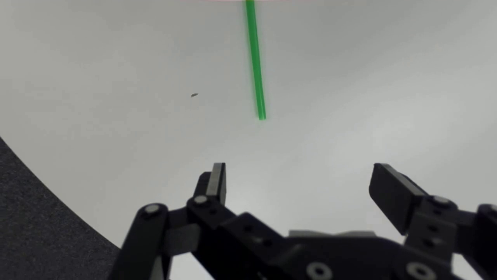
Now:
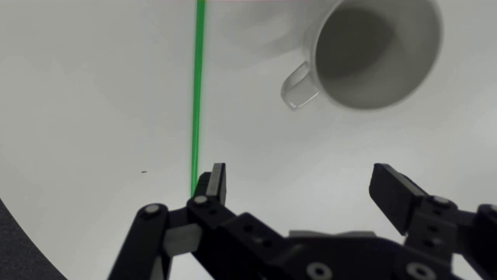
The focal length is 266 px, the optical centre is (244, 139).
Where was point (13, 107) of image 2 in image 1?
[15, 42]
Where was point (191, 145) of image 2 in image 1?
[248, 38]
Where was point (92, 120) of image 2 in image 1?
[115, 34]
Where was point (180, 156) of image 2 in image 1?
[237, 58]
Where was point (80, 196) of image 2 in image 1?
[124, 149]
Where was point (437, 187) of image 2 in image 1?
out of view
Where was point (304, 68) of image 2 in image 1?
out of view
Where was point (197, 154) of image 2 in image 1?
[258, 49]
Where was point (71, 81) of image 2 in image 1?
out of view
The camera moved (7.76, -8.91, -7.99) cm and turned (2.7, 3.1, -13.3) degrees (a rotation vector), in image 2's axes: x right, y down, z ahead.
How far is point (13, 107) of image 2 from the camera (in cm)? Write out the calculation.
Match in image 1: (15, 42)
Lens distortion: small
Without the rotation = (15, 42) rotated by (-2.7, -3.1, 13.3) degrees = (22, -1)
Parallax in y = -1 − 107 = -108 px
Pixels from centre = -1 − 139 = -140 px
Depth = (focal length × move down − pixels from centre × move ahead) ÷ parallax = (266 × (-8.91) − (-140) × (-7.99)) ÷ (-108) = (-2370.06 − 1118.6) ÷ (-108) = -3488.66 ÷ (-108) = 32.3 cm
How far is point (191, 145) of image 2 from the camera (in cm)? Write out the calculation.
Match in image 1: (248, 38)
Lens distortion: small
Without the rotation = (248, 38) rotated by (-2.7, -3.1, 13.3) degrees = (255, 54)
Parallax in y = 54 − 145 = -91 px
Pixels from centre = 54 − 139 = -85 px
Depth = (focal length × move down − pixels from centre × move ahead) ÷ parallax = (266 × (-8.91) − (-85) × (-7.99)) ÷ (-91) = (-2370.06 − 679.15) ÷ (-91) = -3049.21 ÷ (-91) = 33.5 cm
